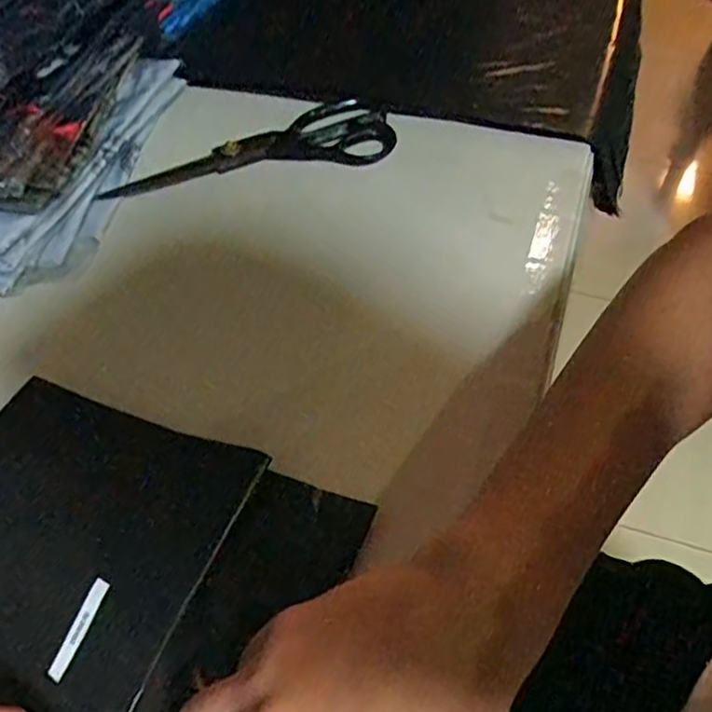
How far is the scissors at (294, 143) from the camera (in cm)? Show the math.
Edges: (96, 196), (385, 157)
Actual size parallel to the image plane ≈ 22.9 cm
Apparent size = √((385 − 96)² + (196 − 157)²) = 292 px
Focal length ≈ 670 px
Depth = focal length × actual size / apparent size = 670 × 22.9 / 292 = 52.5 cm
